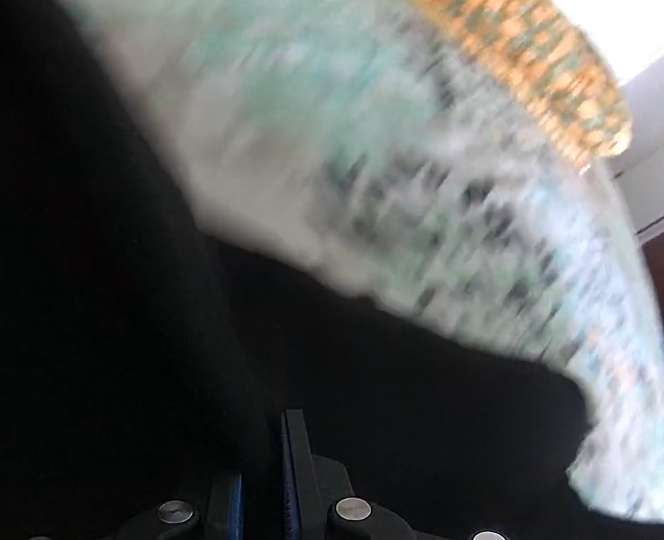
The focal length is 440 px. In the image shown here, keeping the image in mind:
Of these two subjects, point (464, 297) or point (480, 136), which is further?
point (480, 136)

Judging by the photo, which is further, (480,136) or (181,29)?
(480,136)

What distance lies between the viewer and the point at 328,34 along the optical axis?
54.4 cm

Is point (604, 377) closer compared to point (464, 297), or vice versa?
point (464, 297)

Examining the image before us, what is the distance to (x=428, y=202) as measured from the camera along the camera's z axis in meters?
0.48

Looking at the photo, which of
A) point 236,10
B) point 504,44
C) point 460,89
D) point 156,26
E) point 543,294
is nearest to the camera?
point 156,26

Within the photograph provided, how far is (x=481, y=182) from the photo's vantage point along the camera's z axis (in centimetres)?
58.3

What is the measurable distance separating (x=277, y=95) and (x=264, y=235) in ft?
0.57

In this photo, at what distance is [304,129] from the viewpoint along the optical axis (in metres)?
0.41

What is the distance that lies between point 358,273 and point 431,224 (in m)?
0.15

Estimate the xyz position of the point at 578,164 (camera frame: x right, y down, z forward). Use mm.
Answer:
(679, -295, 1058)

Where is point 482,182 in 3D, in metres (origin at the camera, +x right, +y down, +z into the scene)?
(0.211, -0.123, 0.588)

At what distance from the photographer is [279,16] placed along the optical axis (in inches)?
19.53

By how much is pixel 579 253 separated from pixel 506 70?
0.54 metres

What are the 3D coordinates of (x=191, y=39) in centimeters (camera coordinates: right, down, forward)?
(-12.6, -22.7, 37.5)

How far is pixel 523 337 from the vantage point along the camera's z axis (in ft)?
1.54

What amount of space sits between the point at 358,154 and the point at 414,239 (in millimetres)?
101

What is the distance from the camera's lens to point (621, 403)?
23.42 inches

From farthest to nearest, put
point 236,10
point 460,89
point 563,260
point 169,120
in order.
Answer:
1. point 460,89
2. point 563,260
3. point 236,10
4. point 169,120

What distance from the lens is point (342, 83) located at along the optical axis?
0.49 metres

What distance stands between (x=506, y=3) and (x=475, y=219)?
0.69 metres

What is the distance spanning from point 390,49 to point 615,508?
0.75 m

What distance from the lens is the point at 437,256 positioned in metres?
0.44
